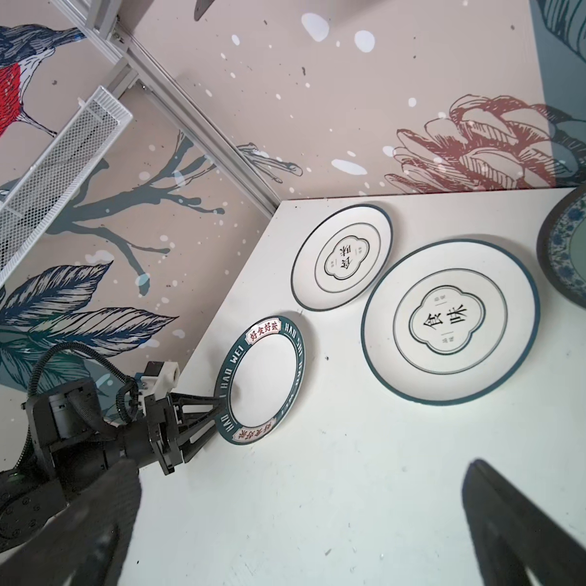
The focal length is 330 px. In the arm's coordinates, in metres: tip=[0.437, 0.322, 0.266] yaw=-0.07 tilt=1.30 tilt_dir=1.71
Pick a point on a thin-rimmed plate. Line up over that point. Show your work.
Thin-rimmed plate: at (340, 259)
Where the gripper would land: (504, 559)
Gap right in the image ≈ -0.091 m
Gap up in the image ≈ 0.352 m
Image right, in the arm's axes = (cos(yaw), sin(yaw)) = (cos(-0.07), sin(-0.07)) = (0.998, -0.070)
Image up, in the arm's axes = (-sin(yaw), cos(yaw)) = (0.070, 0.998)
Move = gap right · image right + gap up · image up = -0.091 · (0.998, -0.070) + 0.352 · (0.070, 0.998) = (-0.066, 0.358) m
Goal = tip + move = (0.437, 0.322) + (-0.066, 0.358) = (0.371, 0.680) m
Length of the move = √((-0.066)² + 0.358²) = 0.364 m
Lined up to begin with (within 0.02 m)? 0.364 ≥ 0.02, so no
